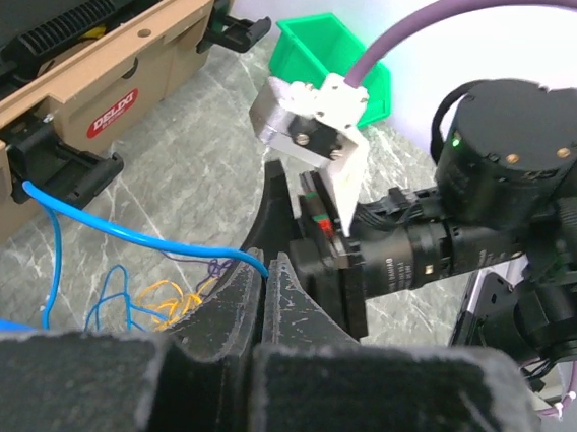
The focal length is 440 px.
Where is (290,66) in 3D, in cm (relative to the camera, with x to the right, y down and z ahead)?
(0.2, -21.6, 62.9)

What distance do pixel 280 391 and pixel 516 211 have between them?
0.216 m

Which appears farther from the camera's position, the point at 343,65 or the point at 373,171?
the point at 343,65

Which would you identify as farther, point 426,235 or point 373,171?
point 373,171

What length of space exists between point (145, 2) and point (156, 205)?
272 mm

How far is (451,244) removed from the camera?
245mm

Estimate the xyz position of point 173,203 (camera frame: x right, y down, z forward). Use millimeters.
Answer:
(-128, -14, 488)

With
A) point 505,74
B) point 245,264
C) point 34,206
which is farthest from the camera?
point 505,74

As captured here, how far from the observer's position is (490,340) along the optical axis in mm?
512

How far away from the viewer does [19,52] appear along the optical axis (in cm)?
42.0

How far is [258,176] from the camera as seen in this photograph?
1.813 feet

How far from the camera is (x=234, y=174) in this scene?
54.0 cm

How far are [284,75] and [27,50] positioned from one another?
1.123ft

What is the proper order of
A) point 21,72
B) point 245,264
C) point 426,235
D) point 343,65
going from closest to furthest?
point 245,264
point 426,235
point 21,72
point 343,65

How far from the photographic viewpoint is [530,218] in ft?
0.759

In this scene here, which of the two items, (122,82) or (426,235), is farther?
(122,82)

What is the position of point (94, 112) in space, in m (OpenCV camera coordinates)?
(-0.178, -0.096, 0.400)

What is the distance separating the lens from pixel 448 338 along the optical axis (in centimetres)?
52.9

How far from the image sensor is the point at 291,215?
27.8cm

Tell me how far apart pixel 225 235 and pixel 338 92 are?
12.09 inches

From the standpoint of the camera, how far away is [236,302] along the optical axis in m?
0.097

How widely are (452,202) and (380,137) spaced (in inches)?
18.56
